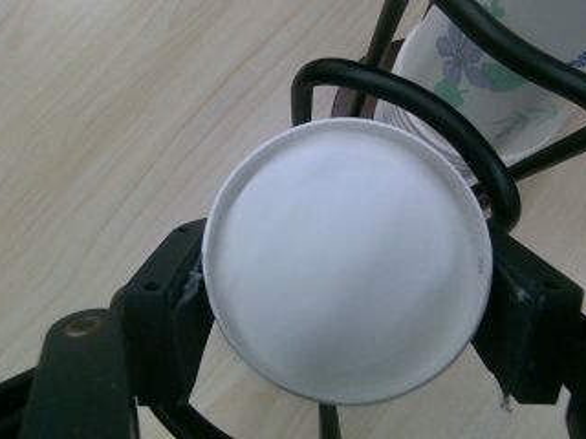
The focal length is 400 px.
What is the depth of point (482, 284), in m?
0.073
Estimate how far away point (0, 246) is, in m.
0.217
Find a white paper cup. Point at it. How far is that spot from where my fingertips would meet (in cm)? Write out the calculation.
Where the fingertips would meet: at (329, 245), depth: about 11.4 cm
White paper cup: at (347, 247), depth: about 7.4 cm
Ahead = object depth - fingertip depth = 7.4 - 11.4 = -4.0 cm
Right of the fingertips: about 0.0 cm
Down from the fingertips: about -0.2 cm
Total distance = sqrt(ahead^2 + right^2 + down^2) = sqrt((-4.0)^2 + 0.0^2 + (-0.2)^2) = 4.0 cm
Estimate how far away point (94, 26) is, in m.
0.240
